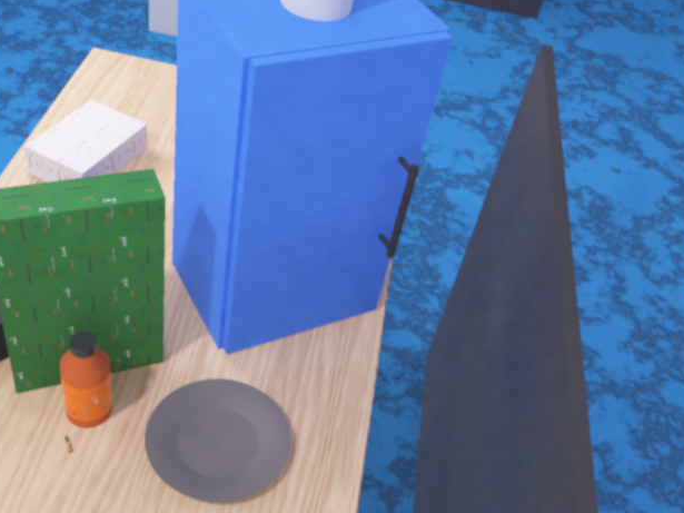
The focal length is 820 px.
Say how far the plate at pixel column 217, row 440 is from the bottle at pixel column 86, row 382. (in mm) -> 180
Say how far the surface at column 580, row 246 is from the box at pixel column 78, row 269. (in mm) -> 1927
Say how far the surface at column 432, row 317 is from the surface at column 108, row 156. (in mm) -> 1150
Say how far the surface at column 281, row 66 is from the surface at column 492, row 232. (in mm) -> 841
